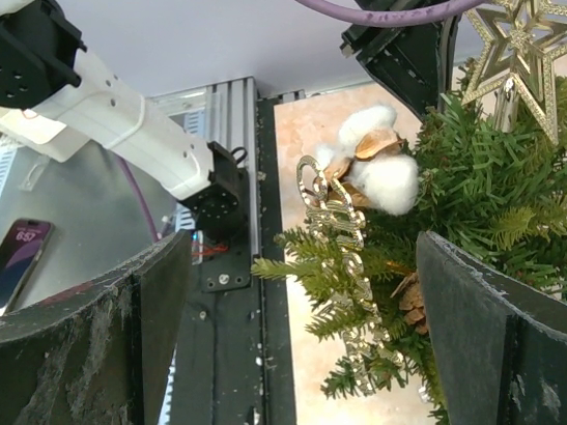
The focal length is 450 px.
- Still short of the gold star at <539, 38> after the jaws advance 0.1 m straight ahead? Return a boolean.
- false
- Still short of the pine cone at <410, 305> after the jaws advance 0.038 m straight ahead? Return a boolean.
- false
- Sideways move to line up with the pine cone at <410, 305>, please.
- 0.055 m to the right
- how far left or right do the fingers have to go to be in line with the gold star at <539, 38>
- 0.096 m to the right
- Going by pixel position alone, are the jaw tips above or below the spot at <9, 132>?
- below
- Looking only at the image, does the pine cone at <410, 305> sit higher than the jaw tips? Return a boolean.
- false
